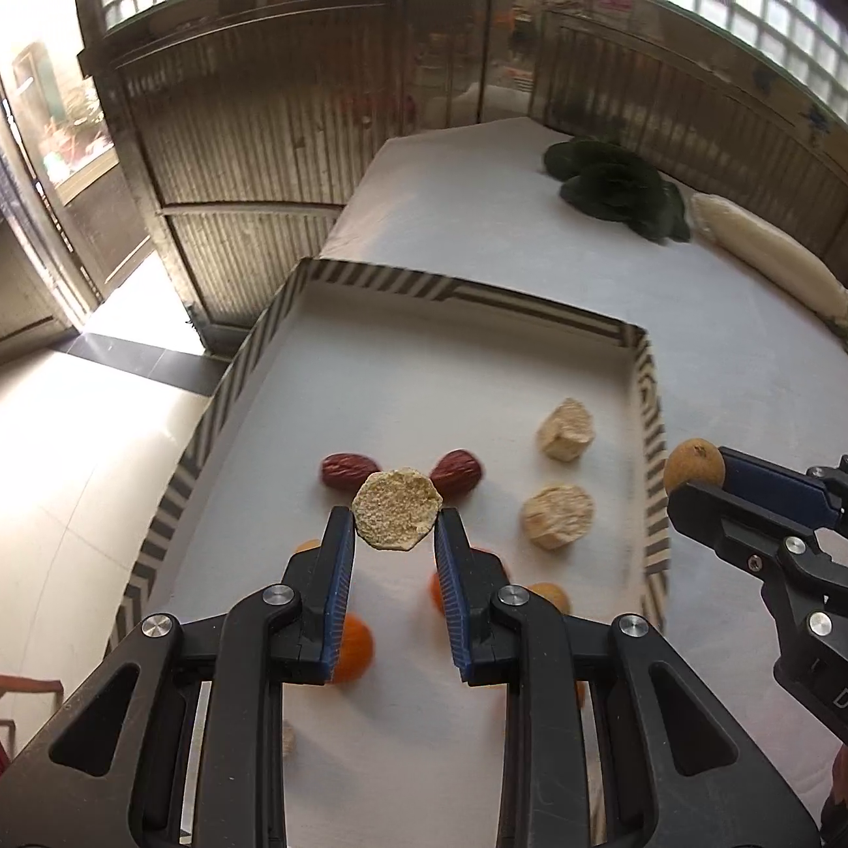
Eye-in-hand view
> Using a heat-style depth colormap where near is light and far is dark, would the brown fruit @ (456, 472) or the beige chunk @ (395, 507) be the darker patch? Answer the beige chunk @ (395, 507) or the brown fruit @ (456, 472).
the brown fruit
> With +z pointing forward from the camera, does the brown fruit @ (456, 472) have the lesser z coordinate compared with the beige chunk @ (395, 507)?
no
